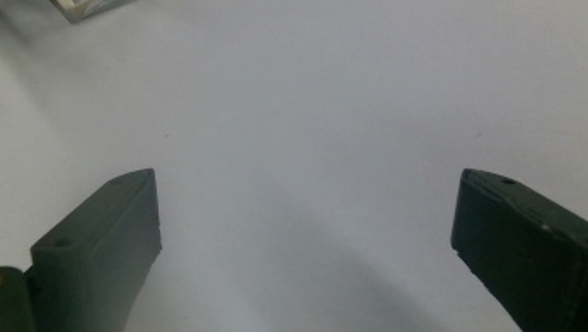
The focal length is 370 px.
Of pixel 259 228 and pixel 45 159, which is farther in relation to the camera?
pixel 45 159

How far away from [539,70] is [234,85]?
0.545 feet

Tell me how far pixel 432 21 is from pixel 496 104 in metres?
0.08

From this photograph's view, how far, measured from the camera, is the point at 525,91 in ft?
0.64

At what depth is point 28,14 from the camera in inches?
11.54

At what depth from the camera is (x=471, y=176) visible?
94mm

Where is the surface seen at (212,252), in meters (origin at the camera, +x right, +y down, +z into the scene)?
(-0.035, 0.037, 0.157)

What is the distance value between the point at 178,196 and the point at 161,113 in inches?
2.41

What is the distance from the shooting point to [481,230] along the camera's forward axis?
0.09m

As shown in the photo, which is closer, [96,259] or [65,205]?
[96,259]

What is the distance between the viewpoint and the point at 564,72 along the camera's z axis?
0.657ft

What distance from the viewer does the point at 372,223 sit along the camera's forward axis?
0.518ft

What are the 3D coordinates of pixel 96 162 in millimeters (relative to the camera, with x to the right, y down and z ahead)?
(-106, -2, 192)

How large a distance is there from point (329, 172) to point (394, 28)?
118 millimetres

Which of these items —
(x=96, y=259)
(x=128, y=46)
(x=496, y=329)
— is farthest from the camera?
(x=128, y=46)

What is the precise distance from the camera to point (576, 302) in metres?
0.07

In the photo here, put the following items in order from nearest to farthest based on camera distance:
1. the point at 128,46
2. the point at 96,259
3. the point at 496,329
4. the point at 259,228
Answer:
1. the point at 96,259
2. the point at 496,329
3. the point at 259,228
4. the point at 128,46

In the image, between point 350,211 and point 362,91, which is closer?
point 350,211

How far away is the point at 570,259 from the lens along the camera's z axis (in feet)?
0.22

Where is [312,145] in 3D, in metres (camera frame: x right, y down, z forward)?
(0.009, -0.010, 0.186)

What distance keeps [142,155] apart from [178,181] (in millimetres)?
29

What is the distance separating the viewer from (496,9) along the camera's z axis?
9.33 inches

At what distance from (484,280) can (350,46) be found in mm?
172
